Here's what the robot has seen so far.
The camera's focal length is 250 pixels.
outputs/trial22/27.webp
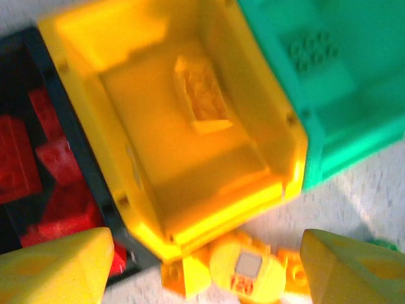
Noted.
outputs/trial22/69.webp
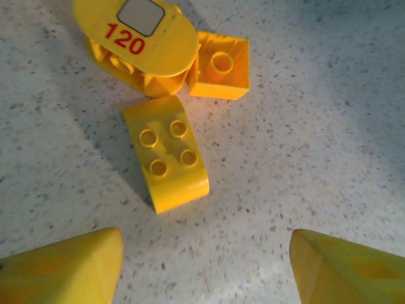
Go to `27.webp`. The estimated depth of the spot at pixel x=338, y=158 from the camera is 19.0 cm.
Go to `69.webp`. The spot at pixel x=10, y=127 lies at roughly 12.8 cm from the camera.
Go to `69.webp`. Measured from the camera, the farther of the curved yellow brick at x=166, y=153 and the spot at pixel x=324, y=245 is the curved yellow brick at x=166, y=153.
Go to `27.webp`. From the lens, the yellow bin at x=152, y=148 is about 22.1 cm away.
